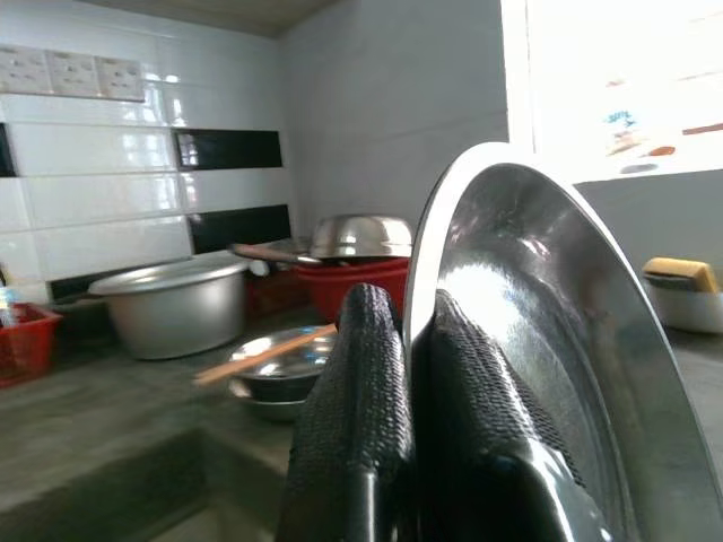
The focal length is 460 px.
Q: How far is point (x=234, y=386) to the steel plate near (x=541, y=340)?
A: approximately 33 centimeters
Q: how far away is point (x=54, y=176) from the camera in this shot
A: approximately 86 centimeters
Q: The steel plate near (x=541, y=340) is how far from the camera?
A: approximately 18 centimeters
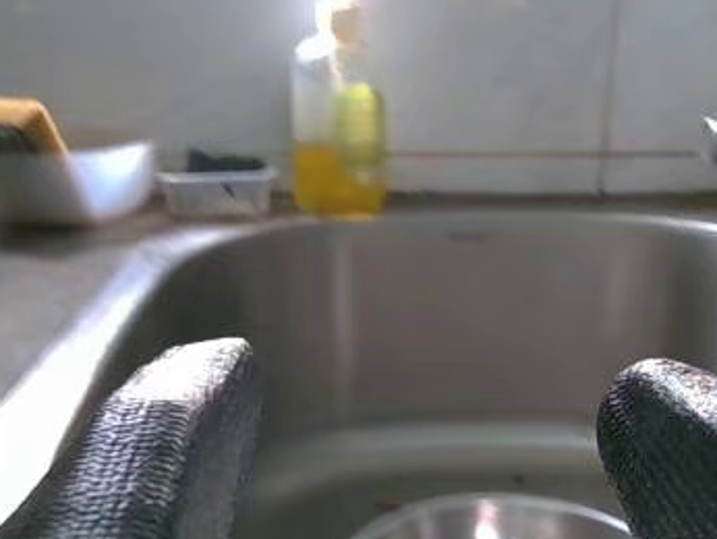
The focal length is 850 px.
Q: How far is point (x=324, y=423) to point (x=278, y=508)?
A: approximately 8 centimeters
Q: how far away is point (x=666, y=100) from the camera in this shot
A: approximately 67 centimeters
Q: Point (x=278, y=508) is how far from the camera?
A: approximately 57 centimeters
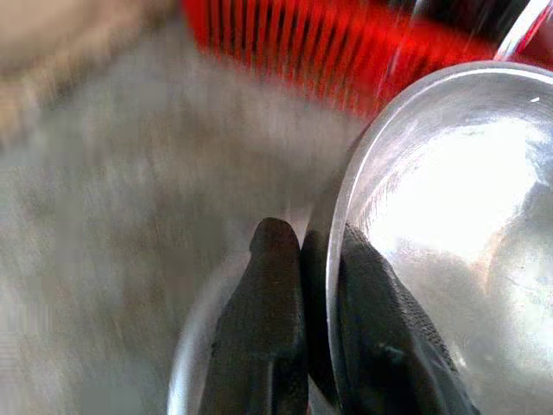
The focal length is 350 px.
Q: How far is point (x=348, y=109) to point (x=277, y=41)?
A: approximately 7 centimeters
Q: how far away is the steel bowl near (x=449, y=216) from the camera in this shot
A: approximately 14 centimeters
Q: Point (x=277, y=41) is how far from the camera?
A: approximately 25 centimeters
